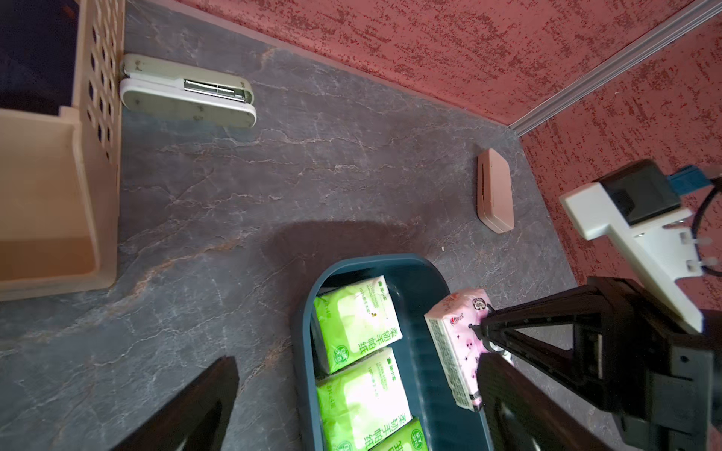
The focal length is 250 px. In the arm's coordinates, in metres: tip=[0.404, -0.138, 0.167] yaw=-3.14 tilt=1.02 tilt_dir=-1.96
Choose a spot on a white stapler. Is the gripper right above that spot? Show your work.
White stapler: at (188, 91)
Going straight down, the gripper lands at: (262, 358)
Gap right in the image ≈ -0.103 m
Gap up in the image ≈ 0.202 m
Image right, in the arm's axes = (cos(yaw), sin(yaw)) = (cos(-3.14), sin(-3.14)) = (-1.000, -0.002)
Image up, in the arm's axes = (-sin(yaw), cos(yaw)) = (0.002, -1.000)
Move = gap right * image right + gap up * image up = -0.103 * (-1.000, -0.002) + 0.202 * (0.002, -1.000) = (0.103, -0.202) m
New position = tip + move = (0.404, -0.138) + (0.103, -0.202) = (0.507, -0.340) m
Length of the move = sqrt(0.103^2 + (-0.202)^2) = 0.227 m
Lined up (within 0.02 m)? 0.227 >= 0.02, so no
